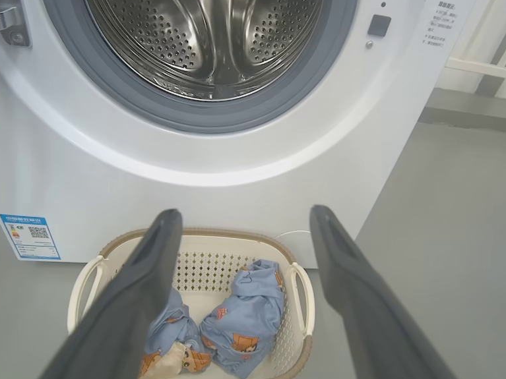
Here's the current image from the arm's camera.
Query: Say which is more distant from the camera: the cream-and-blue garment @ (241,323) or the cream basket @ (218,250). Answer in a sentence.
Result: Between the cream-and-blue garment @ (241,323) and the cream basket @ (218,250), the object deeper in the scene is the cream basket.
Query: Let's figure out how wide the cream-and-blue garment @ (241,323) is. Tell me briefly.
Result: The estimated width of the cream-and-blue garment @ (241,323) is 8.2 centimeters.
